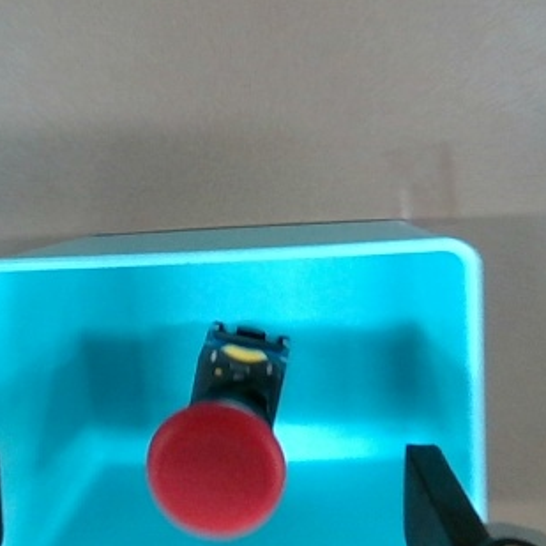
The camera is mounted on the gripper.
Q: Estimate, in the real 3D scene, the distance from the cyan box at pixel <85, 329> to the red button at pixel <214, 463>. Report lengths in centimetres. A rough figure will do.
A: 10
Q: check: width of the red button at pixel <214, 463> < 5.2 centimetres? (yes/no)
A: yes
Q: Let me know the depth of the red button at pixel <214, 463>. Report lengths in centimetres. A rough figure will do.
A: 18
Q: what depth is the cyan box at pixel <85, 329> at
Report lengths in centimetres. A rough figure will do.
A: 26
